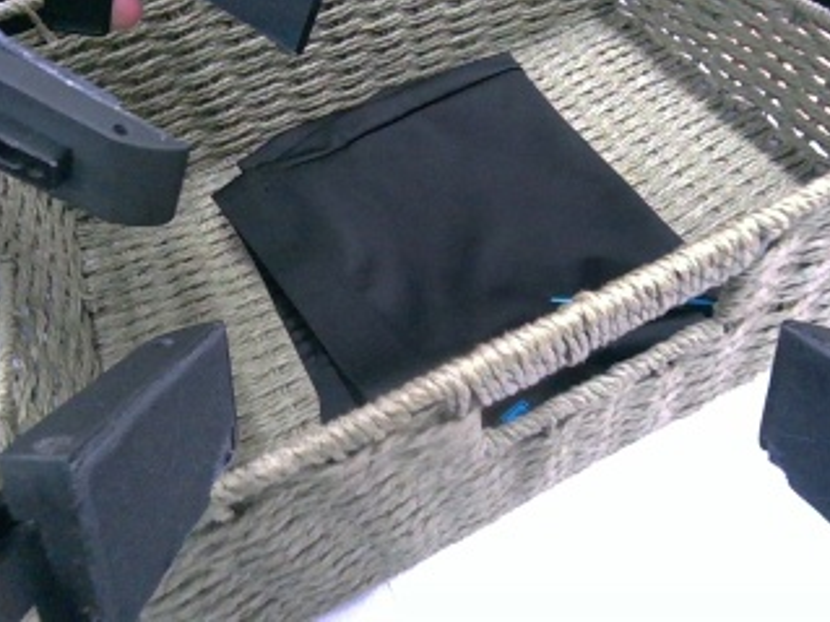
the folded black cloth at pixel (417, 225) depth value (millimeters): 270
